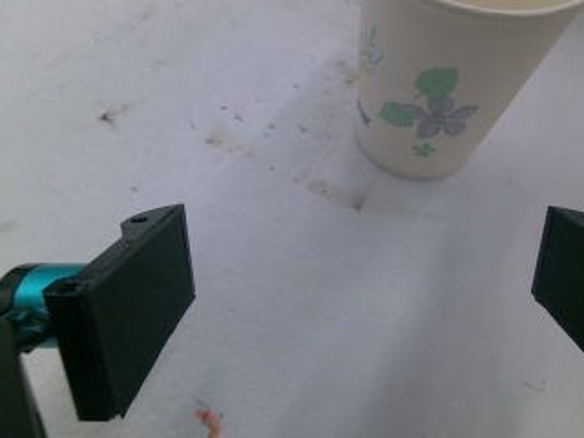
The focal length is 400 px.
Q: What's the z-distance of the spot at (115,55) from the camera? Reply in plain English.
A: The spot at (115,55) appears at a camera distance of 20.6 centimeters.
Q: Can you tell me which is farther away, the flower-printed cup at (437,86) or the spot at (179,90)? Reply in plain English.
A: Of the pair the flower-printed cup at (437,86) and the spot at (179,90), the one farther out is the spot at (179,90).
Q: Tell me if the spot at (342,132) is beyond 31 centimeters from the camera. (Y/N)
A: N
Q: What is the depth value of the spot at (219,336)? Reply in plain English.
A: The photo places the spot at (219,336) at a depth of 13.2 centimeters.
